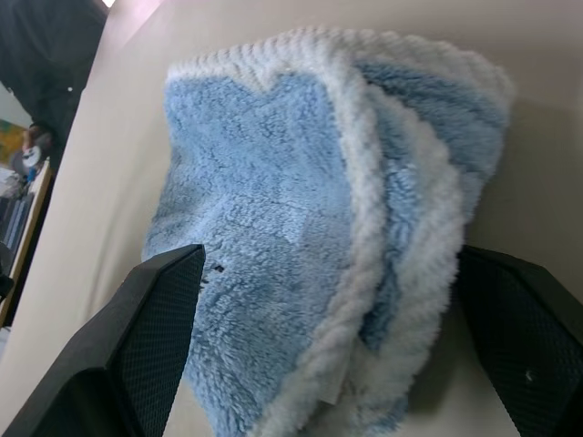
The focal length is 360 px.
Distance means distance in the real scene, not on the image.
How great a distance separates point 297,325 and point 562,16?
10.1cm

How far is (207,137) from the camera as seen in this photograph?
5.28 inches

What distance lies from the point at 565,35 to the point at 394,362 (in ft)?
0.294

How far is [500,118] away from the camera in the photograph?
7.9 cm

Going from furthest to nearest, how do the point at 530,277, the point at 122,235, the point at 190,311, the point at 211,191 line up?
the point at 122,235 → the point at 211,191 → the point at 190,311 → the point at 530,277

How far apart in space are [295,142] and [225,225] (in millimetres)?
45

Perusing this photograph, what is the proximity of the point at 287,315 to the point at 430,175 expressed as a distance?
0.047 metres

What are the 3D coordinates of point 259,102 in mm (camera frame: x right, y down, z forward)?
(-8, -33, 102)

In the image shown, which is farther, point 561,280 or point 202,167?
point 202,167

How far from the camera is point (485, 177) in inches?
3.14

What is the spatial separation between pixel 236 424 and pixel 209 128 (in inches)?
3.72

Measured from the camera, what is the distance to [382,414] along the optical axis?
2.78 inches

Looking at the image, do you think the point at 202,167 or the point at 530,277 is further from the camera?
the point at 202,167

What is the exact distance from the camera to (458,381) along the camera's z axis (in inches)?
3.20

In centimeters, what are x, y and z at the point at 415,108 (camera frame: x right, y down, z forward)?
(2.6, -2.2, 7.2)

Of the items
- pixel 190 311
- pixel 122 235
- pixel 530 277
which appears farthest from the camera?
pixel 122 235

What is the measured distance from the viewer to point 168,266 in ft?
0.257

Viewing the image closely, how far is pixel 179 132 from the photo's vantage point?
0.497ft

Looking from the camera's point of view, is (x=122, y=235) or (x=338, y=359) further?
(x=122, y=235)

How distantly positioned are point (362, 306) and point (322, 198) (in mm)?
35

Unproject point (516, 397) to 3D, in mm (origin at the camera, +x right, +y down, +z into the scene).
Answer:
(44, 34, 68)

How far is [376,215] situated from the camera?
0.237ft

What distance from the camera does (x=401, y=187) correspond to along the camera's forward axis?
0.070 m
